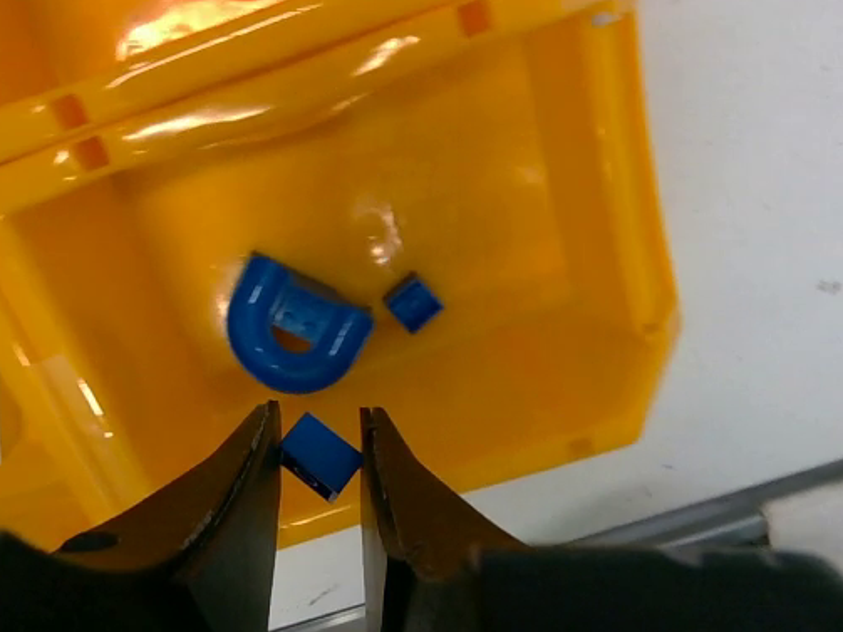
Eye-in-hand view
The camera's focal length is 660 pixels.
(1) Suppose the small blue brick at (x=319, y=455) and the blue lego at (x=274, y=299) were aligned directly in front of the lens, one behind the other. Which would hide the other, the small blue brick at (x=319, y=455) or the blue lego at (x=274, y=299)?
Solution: the small blue brick
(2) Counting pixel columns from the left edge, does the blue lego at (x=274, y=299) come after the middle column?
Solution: no
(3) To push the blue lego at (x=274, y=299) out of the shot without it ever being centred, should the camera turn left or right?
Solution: right
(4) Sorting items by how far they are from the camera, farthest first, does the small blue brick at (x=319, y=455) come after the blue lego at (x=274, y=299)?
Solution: yes
